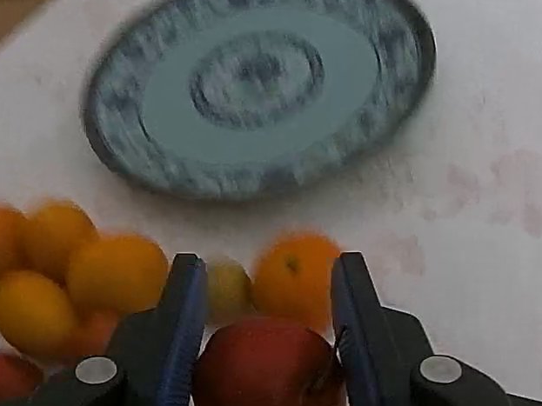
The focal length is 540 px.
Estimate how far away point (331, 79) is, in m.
0.259
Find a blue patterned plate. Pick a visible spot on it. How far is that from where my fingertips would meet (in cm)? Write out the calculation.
Where the fingertips would meet: pixel (276, 280), depth ≈ 12.9 cm
Blue patterned plate: pixel (263, 79), depth ≈ 26.9 cm
Ahead = object depth - fingertip depth = 26.9 - 12.9 = 14.0 cm
Right of the fingertips ≈ -0.6 cm
Down from the fingertips ≈ -6.4 cm
Total distance = √(ahead² + right² + down²) = √(14.0² + (-0.6)² + (-6.4)²) = 15.4 cm
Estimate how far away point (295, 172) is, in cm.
21.7
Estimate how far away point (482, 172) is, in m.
0.210
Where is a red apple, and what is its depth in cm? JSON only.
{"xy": [267, 388], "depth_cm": 9.3}
